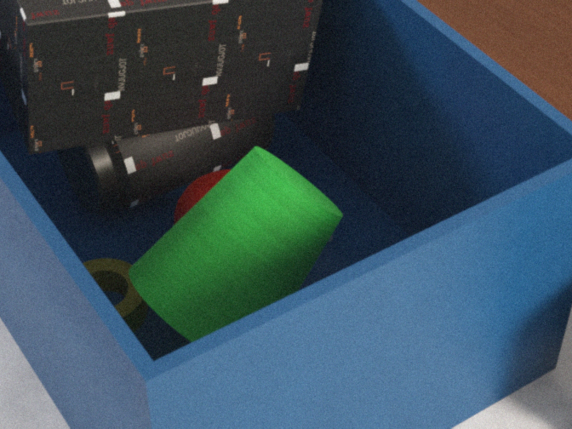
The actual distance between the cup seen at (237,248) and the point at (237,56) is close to 0.138 m.
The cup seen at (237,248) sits 0.615 m from the camera.
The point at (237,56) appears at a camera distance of 0.696 m.
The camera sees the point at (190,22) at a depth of 0.662 m.
